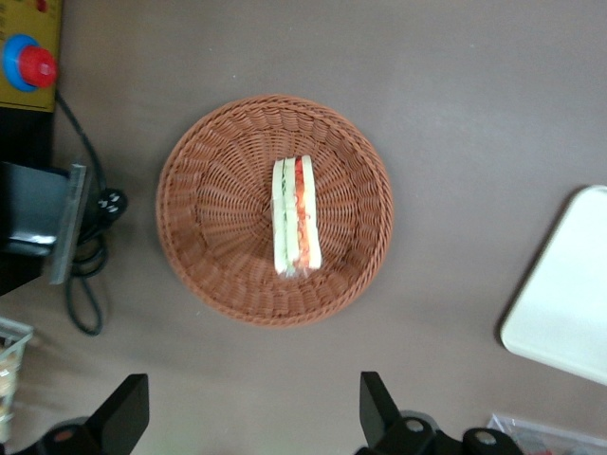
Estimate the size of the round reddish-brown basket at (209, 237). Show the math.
Physical span: about 29.0 cm
Opposite edges: (191, 127), (359, 294)
Span in pixels = sqrt((359 - 191)^2 + (294 - 127)^2) = 237 px
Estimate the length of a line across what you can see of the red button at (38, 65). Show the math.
Physical span: about 4.1 cm
Opposite edges: (38, 46), (38, 86)
Span in pixels = 86 - 46 = 40 px
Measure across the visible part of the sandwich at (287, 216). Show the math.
Physical span: about 4.9 cm
Opposite edges: (272, 218), (315, 215)
Span in pixels = sqrt((315 - 272)^2 + (218 - 215)^2) = 43 px
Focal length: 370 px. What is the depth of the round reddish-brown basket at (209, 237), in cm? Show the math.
Distance = focal length * physical span / span in pixels = 370 * 29.0 / 237 = 45.3 cm
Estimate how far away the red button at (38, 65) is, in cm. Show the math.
Distance = focal length * physical span / span in pixels = 370 * 4.1 / 40 = 37.9 cm
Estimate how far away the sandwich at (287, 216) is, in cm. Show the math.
Distance = focal length * physical span / span in pixels = 370 * 4.9 / 43 = 42.2 cm
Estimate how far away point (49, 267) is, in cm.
52.7
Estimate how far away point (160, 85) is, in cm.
46.6
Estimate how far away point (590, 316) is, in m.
0.542
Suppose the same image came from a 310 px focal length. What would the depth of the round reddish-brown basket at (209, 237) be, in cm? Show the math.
Distance = focal length * physical span / span in pixels = 310 * 29.0 / 237 = 37.9 cm
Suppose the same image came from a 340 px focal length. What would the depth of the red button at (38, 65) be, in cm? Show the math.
Distance = focal length * physical span / span in pixels = 340 * 4.1 / 40 = 34.8 cm
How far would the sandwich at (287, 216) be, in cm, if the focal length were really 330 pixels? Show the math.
Distance = focal length * physical span / span in pixels = 330 * 4.9 / 43 = 37.6 cm
